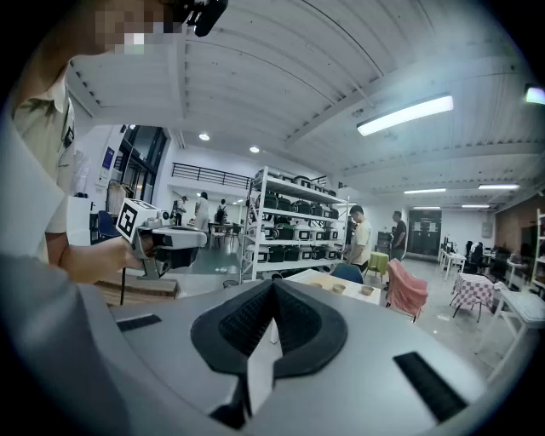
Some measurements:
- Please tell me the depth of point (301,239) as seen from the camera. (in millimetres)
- Approximately 1998 millimetres.
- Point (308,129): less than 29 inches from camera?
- no
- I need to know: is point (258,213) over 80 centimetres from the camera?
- yes
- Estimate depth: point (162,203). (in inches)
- Its depth is about 210.4 inches.
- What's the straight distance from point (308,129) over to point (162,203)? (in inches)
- Roughly 287.2 inches.
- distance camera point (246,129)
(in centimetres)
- 202.6 centimetres, roughly.
